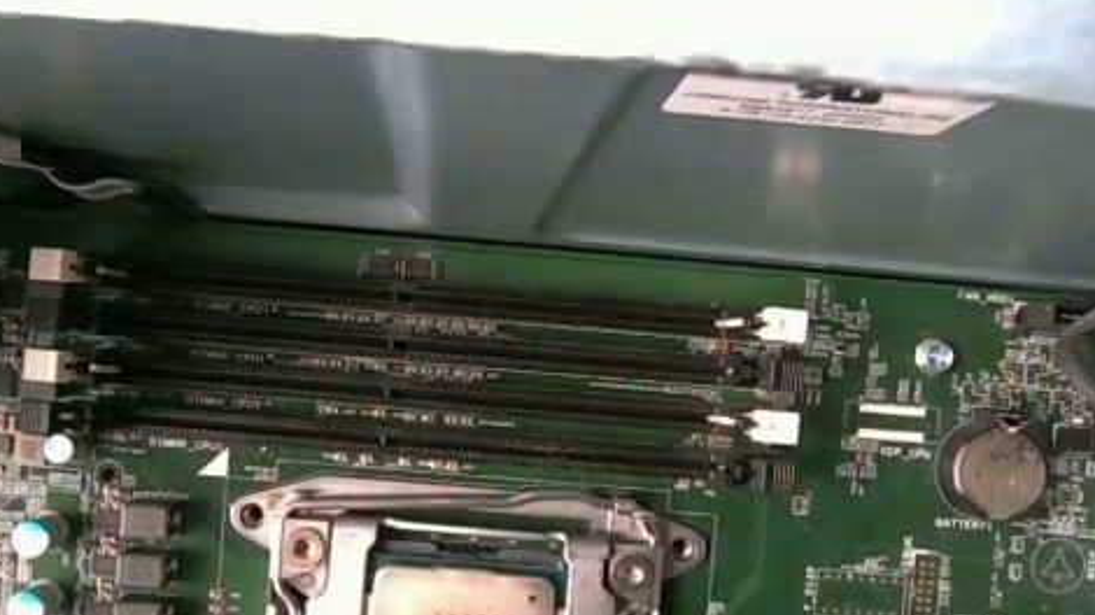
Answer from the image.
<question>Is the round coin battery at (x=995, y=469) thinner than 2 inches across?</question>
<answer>yes</answer>
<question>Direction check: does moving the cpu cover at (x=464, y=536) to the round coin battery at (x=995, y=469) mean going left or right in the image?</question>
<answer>right</answer>
